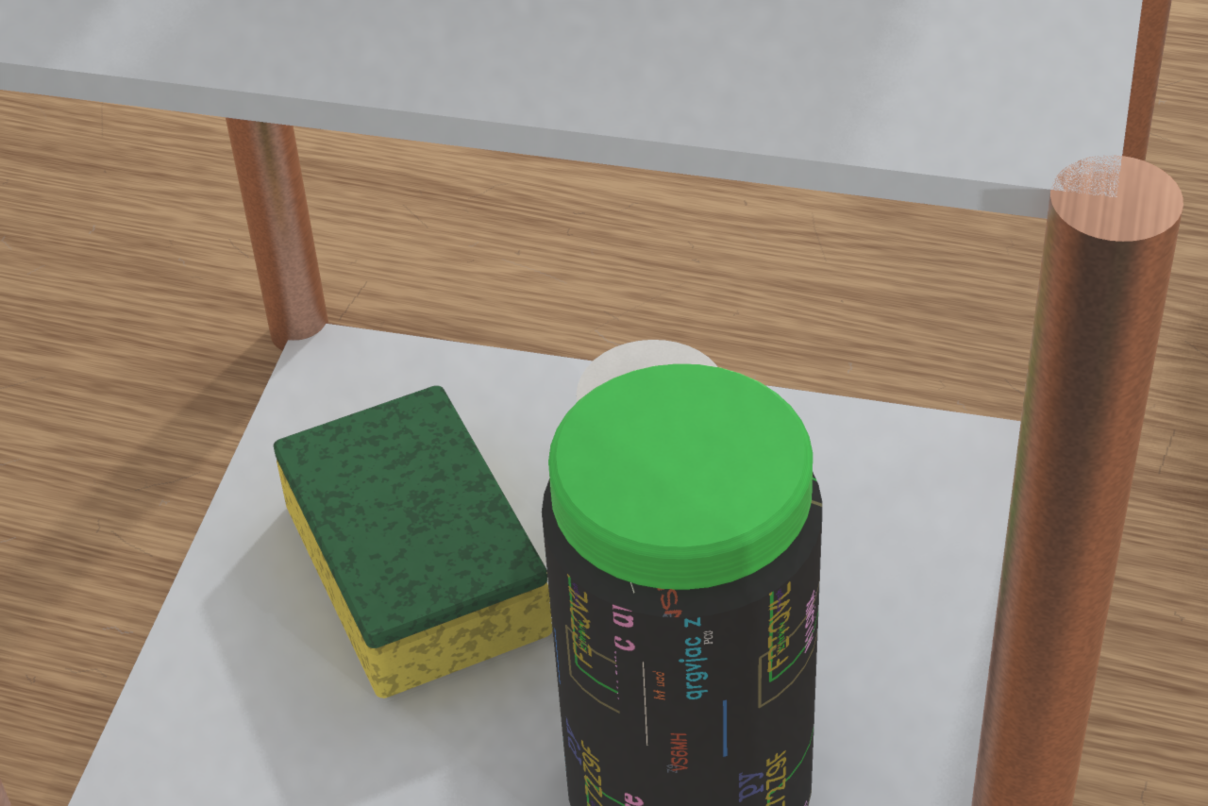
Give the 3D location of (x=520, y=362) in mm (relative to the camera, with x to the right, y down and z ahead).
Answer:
(-28, -13, 770)

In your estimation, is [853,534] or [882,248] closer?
[853,534]

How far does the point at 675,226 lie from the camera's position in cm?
82.3

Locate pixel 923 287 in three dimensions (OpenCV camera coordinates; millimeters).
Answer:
(111, -40, 795)

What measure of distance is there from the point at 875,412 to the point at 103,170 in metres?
0.31

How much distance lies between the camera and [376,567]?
0.67 meters

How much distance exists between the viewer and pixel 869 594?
0.69m

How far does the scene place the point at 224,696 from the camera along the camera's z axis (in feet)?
2.23

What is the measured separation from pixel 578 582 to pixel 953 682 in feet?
0.56

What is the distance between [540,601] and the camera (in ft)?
2.21

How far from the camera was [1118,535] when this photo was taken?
0.41 meters

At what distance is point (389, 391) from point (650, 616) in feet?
0.81

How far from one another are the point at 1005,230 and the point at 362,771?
312 mm

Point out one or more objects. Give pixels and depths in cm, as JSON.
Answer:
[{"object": "jar", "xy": [684, 591], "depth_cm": 53.6}]

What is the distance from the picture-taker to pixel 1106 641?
2.250ft

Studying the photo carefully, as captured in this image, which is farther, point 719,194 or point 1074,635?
point 719,194

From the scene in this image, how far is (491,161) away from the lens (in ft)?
2.80

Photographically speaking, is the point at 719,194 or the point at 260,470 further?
the point at 719,194
